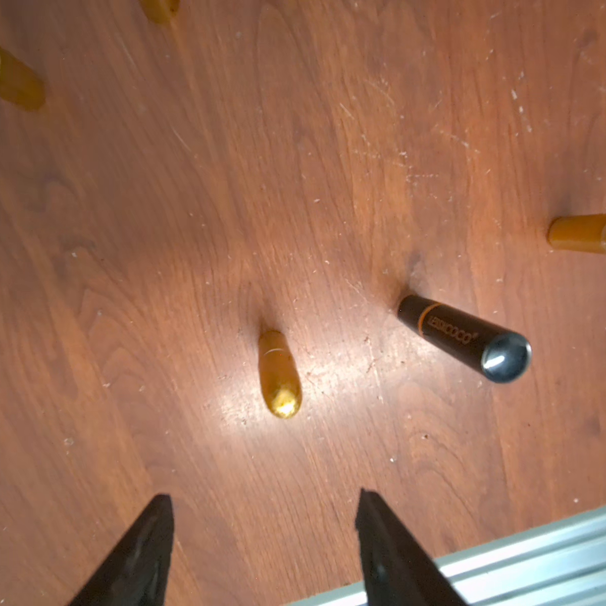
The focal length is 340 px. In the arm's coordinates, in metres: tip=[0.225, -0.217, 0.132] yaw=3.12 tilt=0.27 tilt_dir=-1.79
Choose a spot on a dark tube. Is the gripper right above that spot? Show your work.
Dark tube: pixel (486, 346)
Where the gripper would land: (262, 408)
Gap right in the picture ≈ 0.088 m
Gap up in the picture ≈ 0.028 m
Picture right, in the arm's axes = (cos(yaw), sin(yaw)) = (cos(3.12), sin(3.12)) = (-1.000, 0.022)
Picture up, in the arm's axes = (-sin(yaw), cos(yaw)) = (-0.022, -1.000)
Move = gap right × picture right + gap up × picture up = 0.088 × (-1.000, 0.022) + 0.028 × (-0.022, -1.000) = (-0.089, -0.026) m
Goal = tip + move = (0.225, -0.217) + (-0.089, -0.026) = (0.136, -0.243) m
Distance to move = √((-0.089)² + (-0.026)²) = 0.093 m
Lined up (within 0.02 m)? 0.093 ≥ 0.02, so no
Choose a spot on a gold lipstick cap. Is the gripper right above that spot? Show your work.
Gold lipstick cap: pixel (604, 236)
Where the gripper would land: (262, 408)
Gap right in the picture ≈ 0.173 m
Gap up in the picture ≈ 0.068 m
Picture right, in the arm's axes = (cos(yaw), sin(yaw)) = (cos(3.12), sin(3.12)) = (-1.000, 0.022)
Picture up, in the arm's axes = (-sin(yaw), cos(yaw)) = (-0.022, -1.000)
Move = gap right × picture right + gap up × picture up = 0.173 × (-1.000, 0.022) + 0.068 × (-0.022, -1.000) = (-0.174, -0.064) m
Goal = tip + move = (0.225, -0.217) + (-0.174, -0.064) = (0.051, -0.281) m
Distance to move = √((-0.174)² + (-0.064)²) = 0.185 m
Lined up (within 0.02 m)? 0.185 ≥ 0.02, so no
